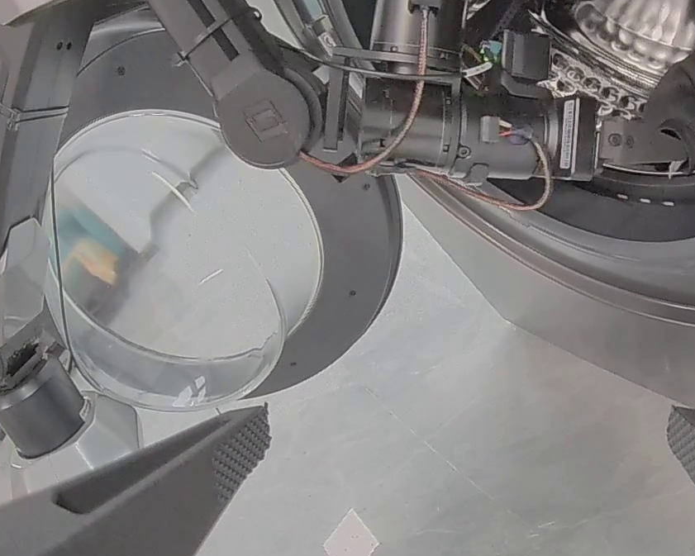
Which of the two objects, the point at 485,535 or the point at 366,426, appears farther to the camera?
the point at 366,426

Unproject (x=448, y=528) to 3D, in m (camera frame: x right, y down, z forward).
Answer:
(0.120, 0.346, 0.547)

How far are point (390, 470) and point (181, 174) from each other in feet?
1.753

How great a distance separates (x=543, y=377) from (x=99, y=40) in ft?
2.128

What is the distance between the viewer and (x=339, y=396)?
85.7 cm

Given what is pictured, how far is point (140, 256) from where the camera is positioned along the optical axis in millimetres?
432

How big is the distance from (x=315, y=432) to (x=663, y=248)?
746mm

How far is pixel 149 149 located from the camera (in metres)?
0.361

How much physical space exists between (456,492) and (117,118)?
596 millimetres

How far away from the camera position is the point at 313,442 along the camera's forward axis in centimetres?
82.8

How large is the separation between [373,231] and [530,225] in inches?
6.03

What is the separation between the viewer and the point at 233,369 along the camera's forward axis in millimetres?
515

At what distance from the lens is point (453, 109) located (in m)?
0.211

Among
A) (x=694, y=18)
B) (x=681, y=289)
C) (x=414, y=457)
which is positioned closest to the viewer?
(x=681, y=289)

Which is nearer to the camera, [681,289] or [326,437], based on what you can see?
[681,289]

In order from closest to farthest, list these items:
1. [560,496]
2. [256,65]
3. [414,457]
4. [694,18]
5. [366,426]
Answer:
[256,65] → [694,18] → [560,496] → [414,457] → [366,426]

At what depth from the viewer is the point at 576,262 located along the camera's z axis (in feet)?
1.068

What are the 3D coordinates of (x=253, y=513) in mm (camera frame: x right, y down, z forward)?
(-198, 461, 823)

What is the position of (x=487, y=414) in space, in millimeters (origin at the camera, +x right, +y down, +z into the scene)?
(198, 207, 608)

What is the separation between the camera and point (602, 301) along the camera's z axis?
1.110ft

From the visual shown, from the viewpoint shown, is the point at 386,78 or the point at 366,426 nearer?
the point at 386,78

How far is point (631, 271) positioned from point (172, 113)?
0.394 m

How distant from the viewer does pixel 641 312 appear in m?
0.298
